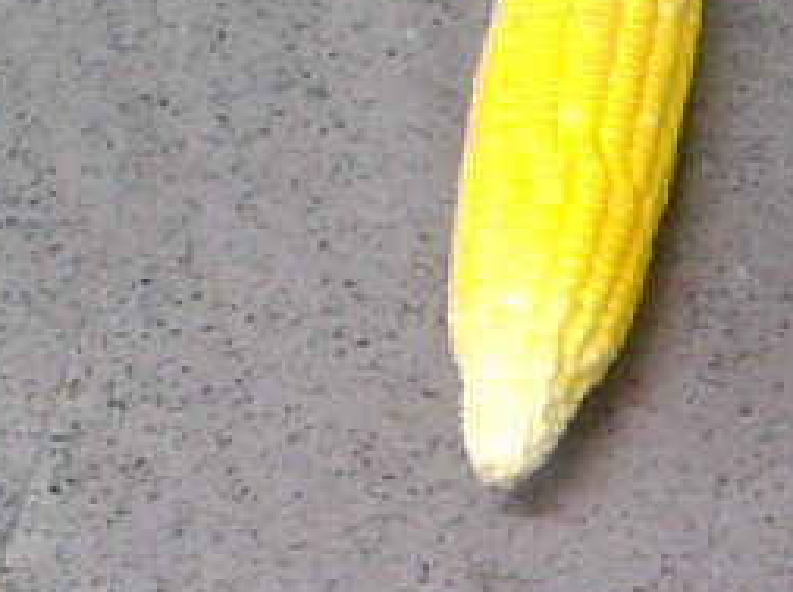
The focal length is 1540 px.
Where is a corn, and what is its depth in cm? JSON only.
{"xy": [581, 86], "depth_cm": 34.3}
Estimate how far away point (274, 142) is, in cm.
39.8
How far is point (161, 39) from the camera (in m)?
0.425
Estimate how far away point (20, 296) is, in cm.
36.8
